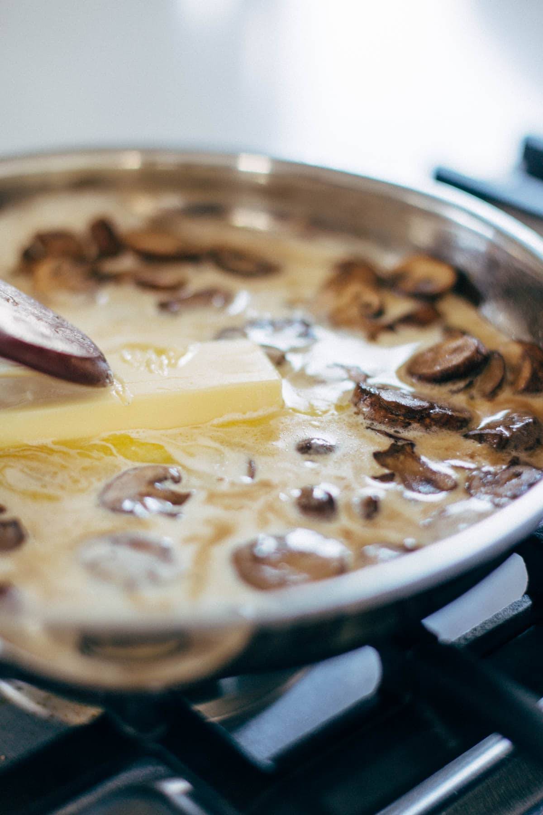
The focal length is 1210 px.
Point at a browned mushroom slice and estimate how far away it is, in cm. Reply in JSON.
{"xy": [290, 559], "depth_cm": 37.4}
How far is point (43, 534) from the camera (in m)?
0.393
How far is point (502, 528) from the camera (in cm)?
33.1
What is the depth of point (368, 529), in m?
0.402
